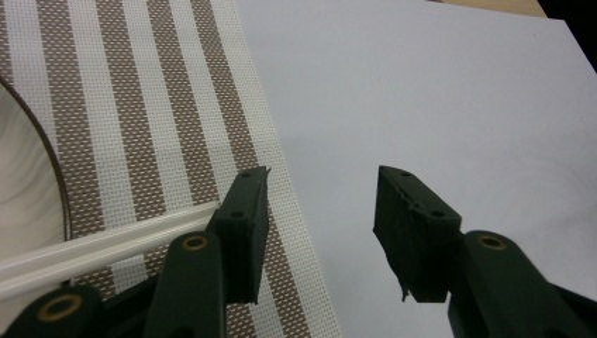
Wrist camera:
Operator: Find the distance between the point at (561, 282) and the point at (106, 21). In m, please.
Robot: 0.322 m
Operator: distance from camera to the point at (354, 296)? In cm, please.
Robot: 14.7 cm
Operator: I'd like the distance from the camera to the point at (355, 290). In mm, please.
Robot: 149 mm
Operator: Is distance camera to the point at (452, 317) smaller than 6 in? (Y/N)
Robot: Y
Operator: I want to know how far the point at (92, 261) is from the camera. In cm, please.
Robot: 8.3 cm
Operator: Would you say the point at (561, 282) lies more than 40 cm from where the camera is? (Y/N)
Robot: N
